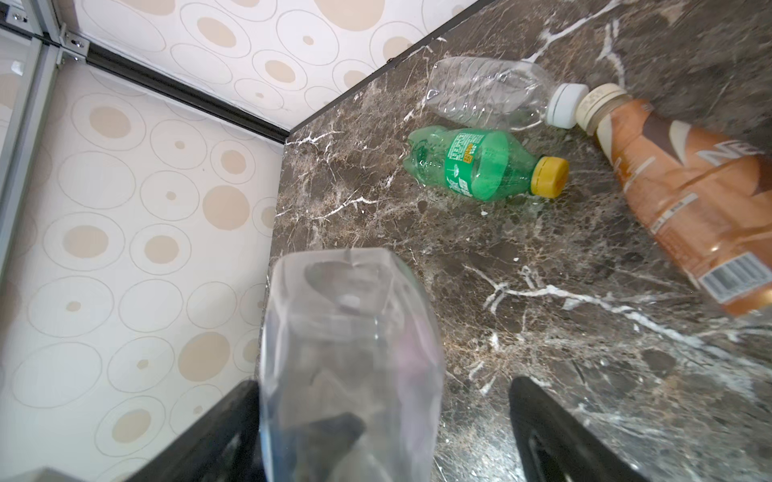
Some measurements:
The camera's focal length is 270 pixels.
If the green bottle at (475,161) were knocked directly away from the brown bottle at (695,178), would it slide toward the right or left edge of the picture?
left
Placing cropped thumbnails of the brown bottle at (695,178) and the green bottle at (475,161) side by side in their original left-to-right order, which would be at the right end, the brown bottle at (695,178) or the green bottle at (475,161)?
the brown bottle
